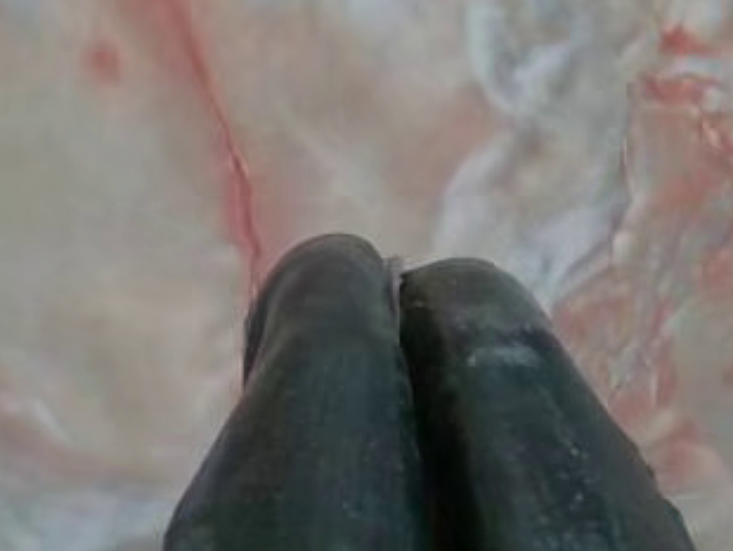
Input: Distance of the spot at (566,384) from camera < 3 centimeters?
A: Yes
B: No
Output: B
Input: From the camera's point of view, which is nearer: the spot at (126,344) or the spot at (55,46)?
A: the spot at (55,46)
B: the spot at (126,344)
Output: A
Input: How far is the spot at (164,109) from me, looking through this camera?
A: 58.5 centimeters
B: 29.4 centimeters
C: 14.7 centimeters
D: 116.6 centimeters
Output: B
